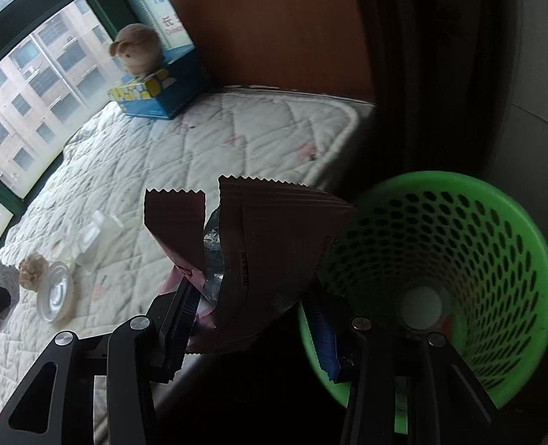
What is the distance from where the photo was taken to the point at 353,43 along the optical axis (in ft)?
0.72

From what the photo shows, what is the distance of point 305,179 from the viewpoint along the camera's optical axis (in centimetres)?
24.1

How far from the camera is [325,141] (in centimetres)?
25.7

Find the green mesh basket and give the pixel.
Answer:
[453, 272]

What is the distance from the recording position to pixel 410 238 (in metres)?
0.34

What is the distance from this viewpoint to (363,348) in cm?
6.9

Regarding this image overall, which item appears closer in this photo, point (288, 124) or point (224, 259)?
point (224, 259)

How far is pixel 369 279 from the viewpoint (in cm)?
36.5

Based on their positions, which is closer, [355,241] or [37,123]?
[355,241]

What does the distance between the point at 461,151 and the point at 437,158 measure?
0.274ft

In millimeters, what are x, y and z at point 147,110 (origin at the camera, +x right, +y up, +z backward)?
(-235, 209, -422)

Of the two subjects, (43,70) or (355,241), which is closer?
(355,241)

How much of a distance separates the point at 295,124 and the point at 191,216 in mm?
241

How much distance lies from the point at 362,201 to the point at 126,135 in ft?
1.52

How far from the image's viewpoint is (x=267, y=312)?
9.9cm

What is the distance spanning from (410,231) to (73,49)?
3.108ft

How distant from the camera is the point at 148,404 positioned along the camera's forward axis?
4.7 cm

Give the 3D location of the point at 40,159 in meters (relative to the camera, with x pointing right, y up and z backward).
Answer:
(-0.700, 0.180, -0.547)

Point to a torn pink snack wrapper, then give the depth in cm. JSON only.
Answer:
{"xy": [261, 250], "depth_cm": 8.5}
